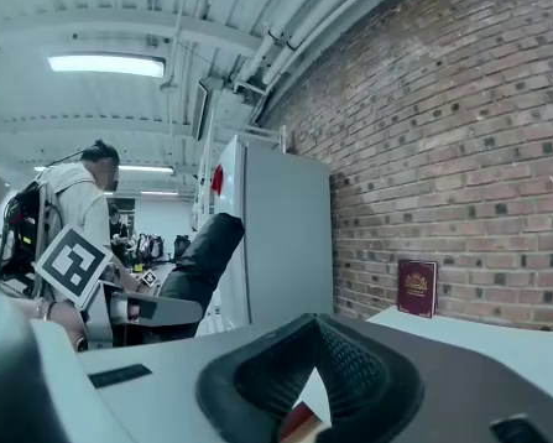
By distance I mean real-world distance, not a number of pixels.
Point [222, 234] from point [407, 233], distance?
0.732 meters

Tell me how far into the scene point [354, 168] sits, measured from the camera.
0.948 meters

How much further from the camera does point [266, 274] appear to be than point [321, 327]?
0.738 meters

Camera-to-point [230, 104] range?
2.011 meters

Determine whether point [222, 234] is located at a distance greater than 0.4 meters from the camera. Return a boolean.
false

Tell me the distance from the camera to point [432, 329].
0.444 meters

Find the depth of point [407, 233].
0.666 meters

Distance between point [230, 104] and point [321, 327] please
2.449 meters

